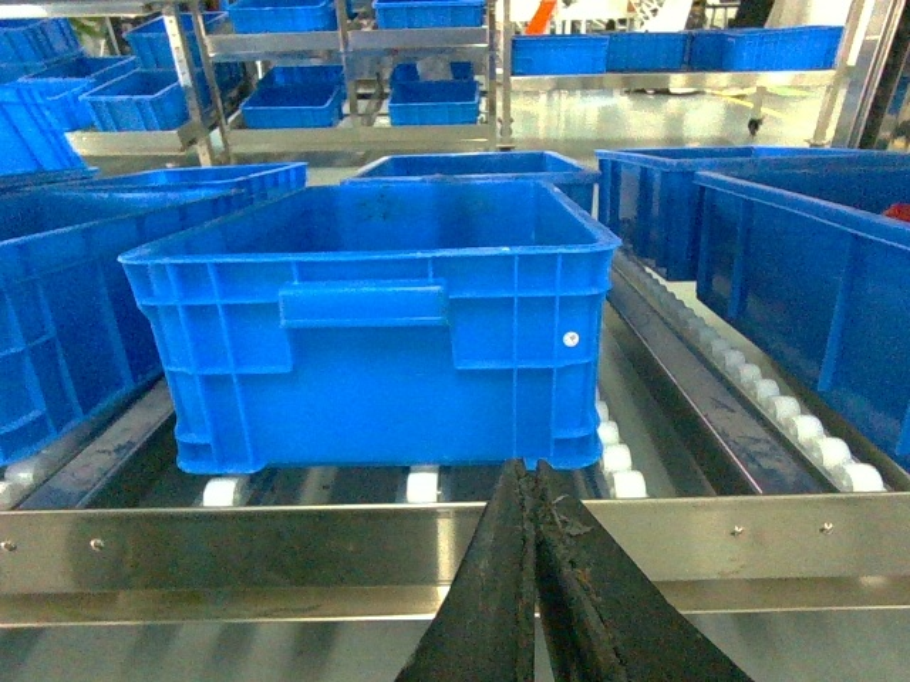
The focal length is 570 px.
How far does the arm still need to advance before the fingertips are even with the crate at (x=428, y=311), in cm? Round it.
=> 24
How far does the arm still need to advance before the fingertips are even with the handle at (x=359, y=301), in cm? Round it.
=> 24
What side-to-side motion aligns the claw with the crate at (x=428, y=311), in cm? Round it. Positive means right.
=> -3
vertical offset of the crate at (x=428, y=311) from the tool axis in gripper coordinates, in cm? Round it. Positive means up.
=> -8
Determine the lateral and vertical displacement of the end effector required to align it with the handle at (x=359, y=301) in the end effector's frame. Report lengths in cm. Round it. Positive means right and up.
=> (-8, -8)
